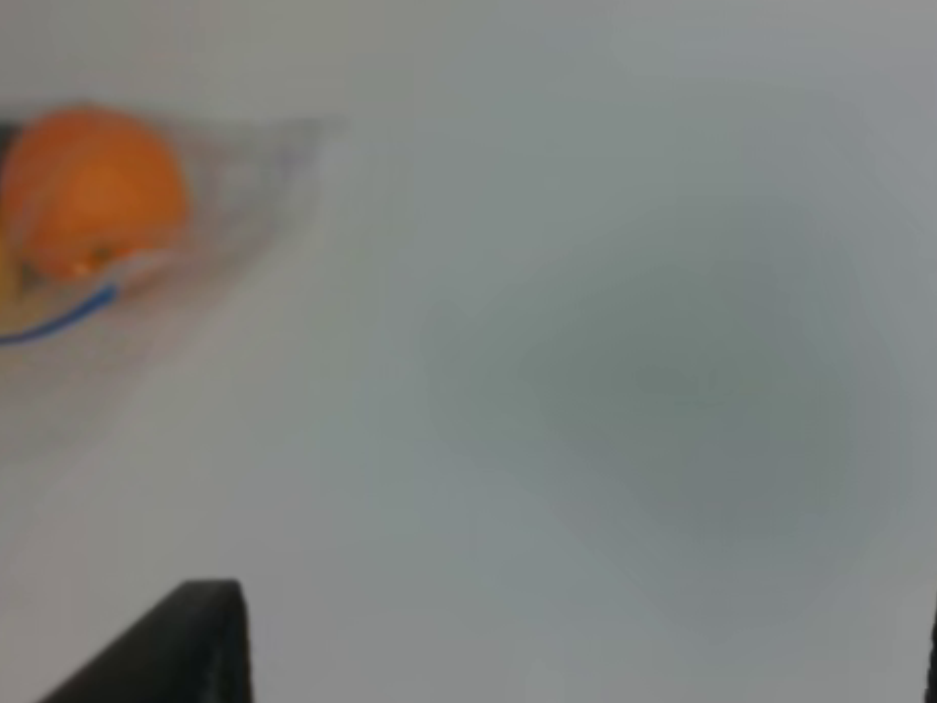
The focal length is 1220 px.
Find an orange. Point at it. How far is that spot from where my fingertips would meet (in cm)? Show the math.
Where the fingertips would meet: pixel (587, 669), depth ≈ 12.0 cm
Orange: pixel (92, 194), depth ≈ 50.4 cm
Ahead = object depth - fingertip depth = 50.4 - 12.0 = 38.4 cm
Right of the fingertips ≈ -18.7 cm
Down from the fingertips ≈ -9.6 cm
Distance = √(ahead² + right² + down²) = √(38.4² + (-18.7)² + (-9.6)²) = 43.8 cm
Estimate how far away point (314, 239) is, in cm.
56.0
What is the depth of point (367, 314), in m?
0.529
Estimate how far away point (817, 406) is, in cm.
46.7
